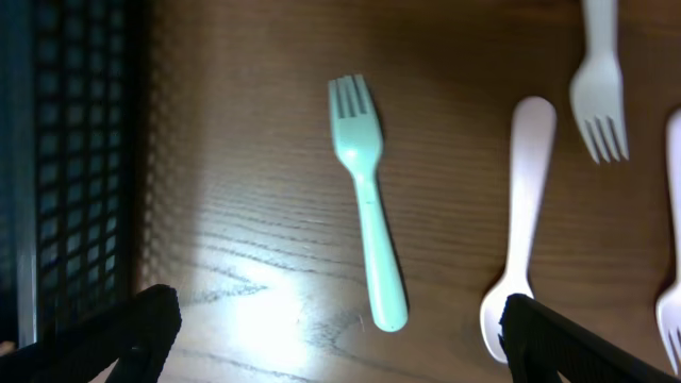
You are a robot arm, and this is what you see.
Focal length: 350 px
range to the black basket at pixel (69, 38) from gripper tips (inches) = 6.3
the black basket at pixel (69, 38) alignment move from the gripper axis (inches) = left by 4.5, up by 2.7
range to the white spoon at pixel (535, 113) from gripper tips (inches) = 6.7
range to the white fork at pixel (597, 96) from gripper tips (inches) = 7.8
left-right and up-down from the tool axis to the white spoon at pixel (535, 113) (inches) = right by 4.4, up by 1.2
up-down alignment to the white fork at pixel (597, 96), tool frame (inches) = up by 1.5
